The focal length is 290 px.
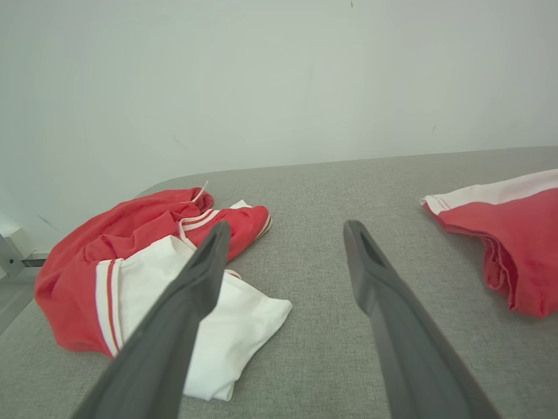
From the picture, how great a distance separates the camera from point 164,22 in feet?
1.88

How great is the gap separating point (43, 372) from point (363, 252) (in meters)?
0.28

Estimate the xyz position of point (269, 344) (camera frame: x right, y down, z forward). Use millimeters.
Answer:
(-7, 103, 212)

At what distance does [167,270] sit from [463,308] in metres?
0.24

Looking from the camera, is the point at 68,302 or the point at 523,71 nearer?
the point at 68,302

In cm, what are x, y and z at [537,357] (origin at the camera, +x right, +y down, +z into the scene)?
(17.7, 10.1, 17.8)

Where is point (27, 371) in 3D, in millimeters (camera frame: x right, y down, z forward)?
(-213, 137, 226)

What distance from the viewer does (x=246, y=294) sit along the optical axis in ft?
0.74

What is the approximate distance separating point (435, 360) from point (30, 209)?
1057 mm

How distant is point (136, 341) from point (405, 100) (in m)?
0.68

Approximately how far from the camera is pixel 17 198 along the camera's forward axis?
79.0 centimetres

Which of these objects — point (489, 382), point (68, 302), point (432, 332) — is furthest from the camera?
point (68, 302)

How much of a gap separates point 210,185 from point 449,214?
0.35 metres

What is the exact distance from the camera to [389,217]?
314 millimetres

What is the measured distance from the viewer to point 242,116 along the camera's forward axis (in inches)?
25.42

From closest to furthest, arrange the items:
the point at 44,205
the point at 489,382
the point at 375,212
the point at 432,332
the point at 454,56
the point at 432,332 → the point at 489,382 → the point at 375,212 → the point at 454,56 → the point at 44,205

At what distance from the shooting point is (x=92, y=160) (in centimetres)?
72.0

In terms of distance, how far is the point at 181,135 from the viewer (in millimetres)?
676

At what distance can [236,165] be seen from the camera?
698 millimetres

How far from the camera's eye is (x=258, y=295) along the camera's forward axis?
23.1cm

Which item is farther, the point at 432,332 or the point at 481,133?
the point at 481,133

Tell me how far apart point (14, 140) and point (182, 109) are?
0.46 meters

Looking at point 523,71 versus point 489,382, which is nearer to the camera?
point 489,382
